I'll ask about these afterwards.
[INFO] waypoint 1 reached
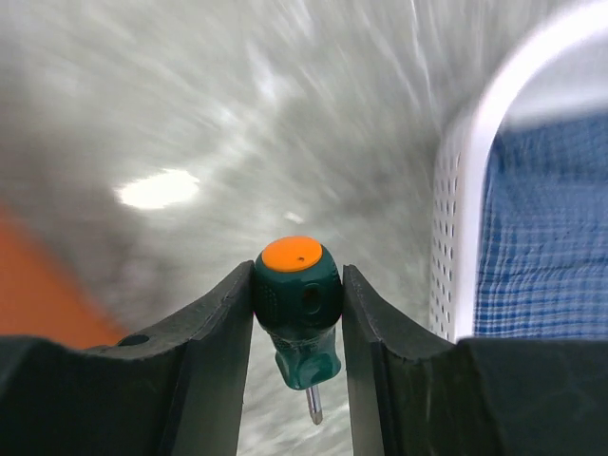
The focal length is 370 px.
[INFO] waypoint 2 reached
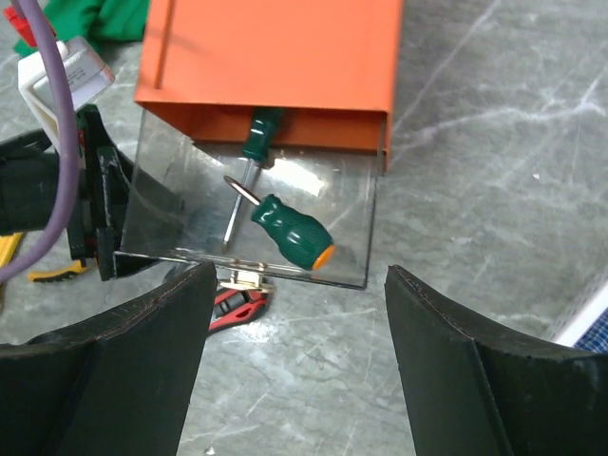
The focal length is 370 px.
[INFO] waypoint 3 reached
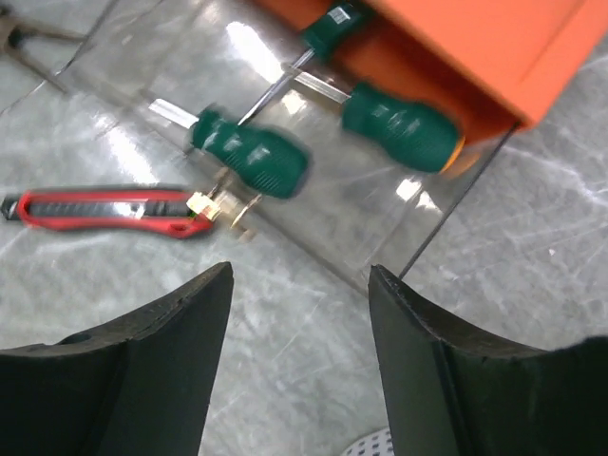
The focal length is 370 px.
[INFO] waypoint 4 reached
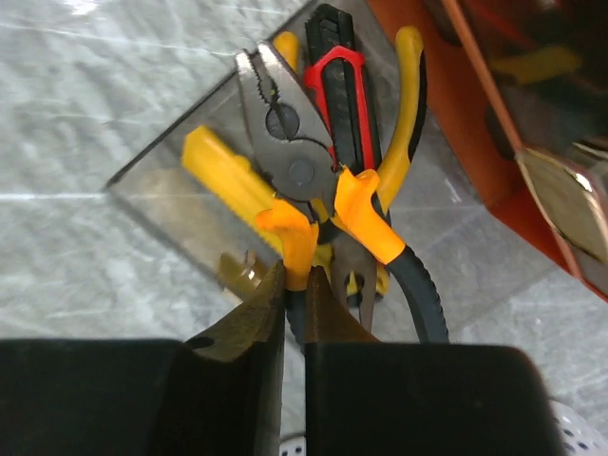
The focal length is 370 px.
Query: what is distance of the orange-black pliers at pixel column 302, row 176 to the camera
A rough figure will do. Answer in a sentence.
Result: The orange-black pliers at pixel column 302, row 176 sit about 13 centimetres away.
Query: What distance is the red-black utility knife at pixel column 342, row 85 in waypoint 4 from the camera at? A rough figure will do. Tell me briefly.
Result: Estimated at 16 centimetres.
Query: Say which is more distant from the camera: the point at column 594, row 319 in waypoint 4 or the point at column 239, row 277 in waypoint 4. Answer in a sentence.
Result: It's the point at column 594, row 319 in waypoint 4.
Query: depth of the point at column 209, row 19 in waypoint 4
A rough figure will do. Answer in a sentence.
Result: Its depth is about 16 centimetres.
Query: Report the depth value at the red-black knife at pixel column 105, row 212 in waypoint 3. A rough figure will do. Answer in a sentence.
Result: The camera is 27 centimetres from the red-black knife at pixel column 105, row 212 in waypoint 3.
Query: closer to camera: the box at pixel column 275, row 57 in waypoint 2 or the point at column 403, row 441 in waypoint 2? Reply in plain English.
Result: The box at pixel column 275, row 57 in waypoint 2, by the look of it.
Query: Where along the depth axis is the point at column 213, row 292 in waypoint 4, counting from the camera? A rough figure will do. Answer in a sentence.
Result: The camera is 23 centimetres from the point at column 213, row 292 in waypoint 4.
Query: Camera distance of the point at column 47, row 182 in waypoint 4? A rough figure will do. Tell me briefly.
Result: Close to 19 centimetres.
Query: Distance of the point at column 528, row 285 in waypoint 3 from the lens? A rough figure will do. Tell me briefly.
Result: Roughly 30 centimetres.
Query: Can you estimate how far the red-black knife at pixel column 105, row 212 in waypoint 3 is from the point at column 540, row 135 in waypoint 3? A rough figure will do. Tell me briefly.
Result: Somewhere around 34 centimetres.
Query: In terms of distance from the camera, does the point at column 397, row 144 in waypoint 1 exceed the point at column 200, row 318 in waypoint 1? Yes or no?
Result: Yes
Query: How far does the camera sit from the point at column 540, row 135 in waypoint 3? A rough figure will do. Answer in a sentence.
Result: The depth is 29 centimetres.
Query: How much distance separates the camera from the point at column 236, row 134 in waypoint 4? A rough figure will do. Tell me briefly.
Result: Roughly 19 centimetres.
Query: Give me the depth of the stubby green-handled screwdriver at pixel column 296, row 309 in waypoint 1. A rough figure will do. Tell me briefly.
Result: Looks like 13 centimetres.
